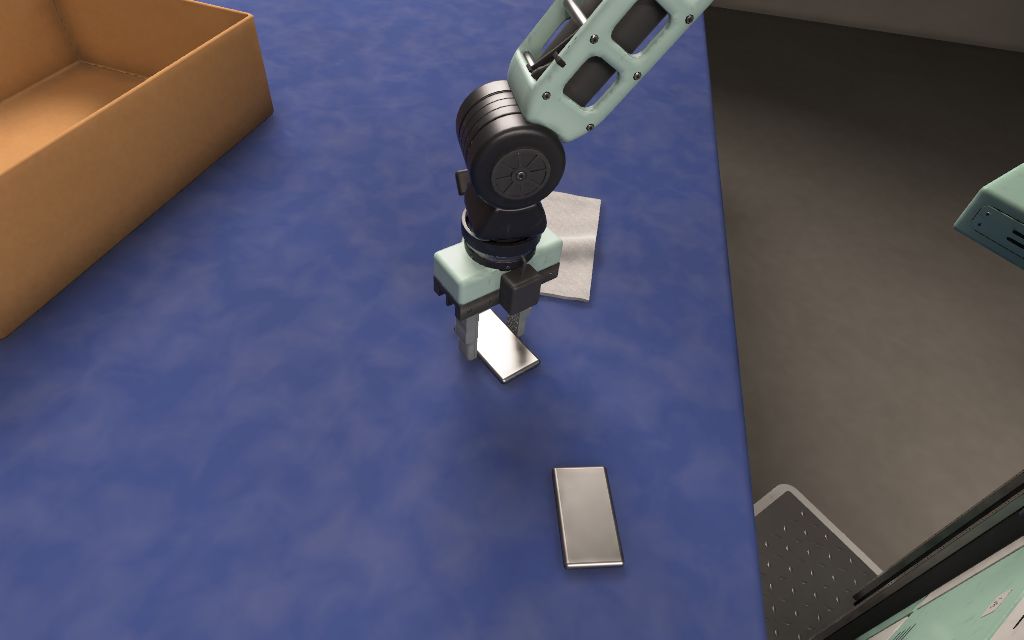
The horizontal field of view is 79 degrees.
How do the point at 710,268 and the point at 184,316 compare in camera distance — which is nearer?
the point at 184,316

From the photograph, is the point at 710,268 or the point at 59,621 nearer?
the point at 59,621

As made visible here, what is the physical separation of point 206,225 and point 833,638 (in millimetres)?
1082

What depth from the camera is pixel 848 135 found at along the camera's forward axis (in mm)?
2586

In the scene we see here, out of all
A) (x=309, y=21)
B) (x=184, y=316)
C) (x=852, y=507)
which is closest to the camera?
(x=184, y=316)

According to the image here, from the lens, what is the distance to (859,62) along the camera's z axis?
3.088m

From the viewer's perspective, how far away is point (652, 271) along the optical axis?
747 millimetres

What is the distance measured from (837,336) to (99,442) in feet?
5.912

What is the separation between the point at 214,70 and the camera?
0.773 metres

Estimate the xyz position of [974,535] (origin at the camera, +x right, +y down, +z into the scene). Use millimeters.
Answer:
(527, 245, 710)

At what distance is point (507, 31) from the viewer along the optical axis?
3.841 ft

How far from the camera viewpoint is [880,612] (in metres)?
0.871

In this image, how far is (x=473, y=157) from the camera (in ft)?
1.450

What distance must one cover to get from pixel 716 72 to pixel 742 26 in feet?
2.028

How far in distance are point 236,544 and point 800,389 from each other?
151.8 centimetres

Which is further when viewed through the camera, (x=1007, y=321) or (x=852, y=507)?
(x=1007, y=321)

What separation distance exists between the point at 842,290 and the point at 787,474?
74.5cm

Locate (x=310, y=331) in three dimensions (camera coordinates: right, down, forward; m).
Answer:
(-0.208, 0.012, 0.643)

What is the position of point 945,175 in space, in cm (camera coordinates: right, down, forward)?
(169.2, -56.4, 243.4)

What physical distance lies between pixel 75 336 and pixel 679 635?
0.617 m

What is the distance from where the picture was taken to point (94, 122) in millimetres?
632

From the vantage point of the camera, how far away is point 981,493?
58.25 inches

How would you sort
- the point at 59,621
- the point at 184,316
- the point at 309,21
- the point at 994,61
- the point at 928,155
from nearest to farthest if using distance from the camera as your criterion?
1. the point at 59,621
2. the point at 184,316
3. the point at 309,21
4. the point at 928,155
5. the point at 994,61
